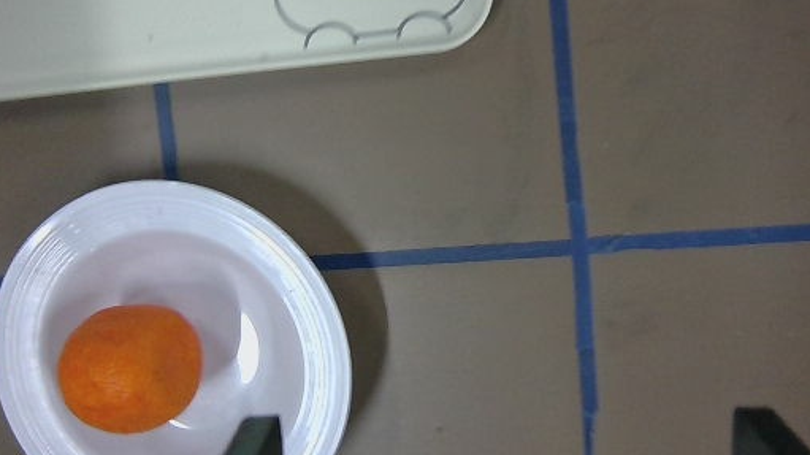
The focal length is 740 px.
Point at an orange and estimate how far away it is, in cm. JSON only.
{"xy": [130, 365], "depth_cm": 40.5}
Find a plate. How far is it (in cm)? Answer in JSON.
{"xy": [179, 246], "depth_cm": 44.5}
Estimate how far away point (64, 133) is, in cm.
46.3
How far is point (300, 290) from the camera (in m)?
0.427
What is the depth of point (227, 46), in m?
0.442
